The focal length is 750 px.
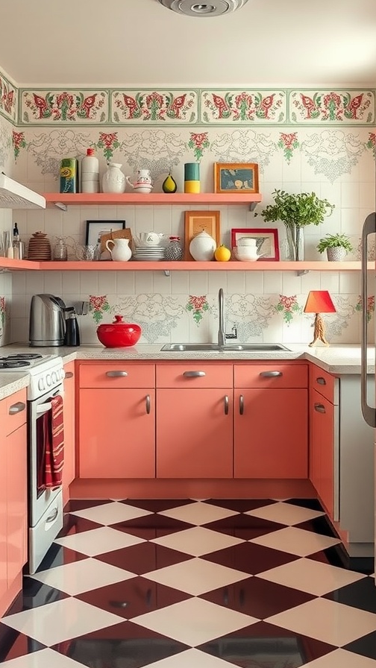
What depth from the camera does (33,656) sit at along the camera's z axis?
249cm

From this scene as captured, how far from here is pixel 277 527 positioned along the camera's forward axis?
3836 mm

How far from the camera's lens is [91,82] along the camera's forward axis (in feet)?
15.8

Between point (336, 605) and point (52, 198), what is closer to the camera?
point (336, 605)

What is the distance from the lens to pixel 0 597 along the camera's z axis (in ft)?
8.70

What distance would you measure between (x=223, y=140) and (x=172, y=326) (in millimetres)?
1265

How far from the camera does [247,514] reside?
160 inches

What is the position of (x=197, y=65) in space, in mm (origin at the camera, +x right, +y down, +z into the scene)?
(56, -1601, 4461)

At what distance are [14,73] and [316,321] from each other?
7.98 ft

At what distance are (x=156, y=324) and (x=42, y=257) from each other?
0.85 metres

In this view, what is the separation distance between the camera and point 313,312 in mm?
4635

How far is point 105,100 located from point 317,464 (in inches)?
106

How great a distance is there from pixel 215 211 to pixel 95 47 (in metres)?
1.29

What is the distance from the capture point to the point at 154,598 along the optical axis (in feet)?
9.70

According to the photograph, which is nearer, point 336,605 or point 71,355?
point 336,605

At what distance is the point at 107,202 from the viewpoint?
15.6 ft

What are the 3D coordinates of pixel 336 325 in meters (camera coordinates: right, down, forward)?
(0.97, -0.06, 4.89)

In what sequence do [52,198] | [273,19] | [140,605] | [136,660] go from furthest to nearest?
[52,198] → [273,19] → [140,605] → [136,660]

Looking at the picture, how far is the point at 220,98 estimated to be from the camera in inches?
192

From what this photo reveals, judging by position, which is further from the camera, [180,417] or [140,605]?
[180,417]

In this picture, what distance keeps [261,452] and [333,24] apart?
91.7 inches

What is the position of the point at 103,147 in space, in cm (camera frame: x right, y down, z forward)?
(-56, -123, 491)

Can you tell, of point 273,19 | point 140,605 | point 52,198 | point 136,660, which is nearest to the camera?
point 136,660
